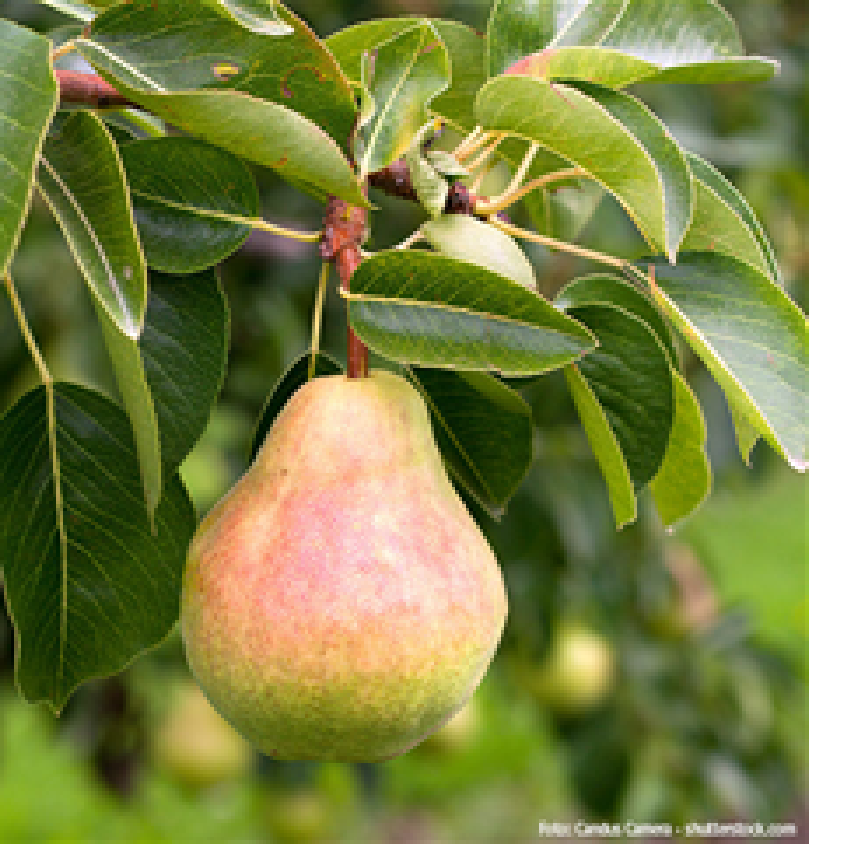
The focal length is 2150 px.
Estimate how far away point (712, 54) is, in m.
0.544
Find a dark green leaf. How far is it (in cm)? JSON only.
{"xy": [78, 541], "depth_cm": 52.3}
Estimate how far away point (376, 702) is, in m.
0.465
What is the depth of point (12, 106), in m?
0.413
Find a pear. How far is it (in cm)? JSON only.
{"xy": [341, 583], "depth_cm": 46.9}
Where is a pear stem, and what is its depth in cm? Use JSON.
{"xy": [344, 260], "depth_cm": 50.0}
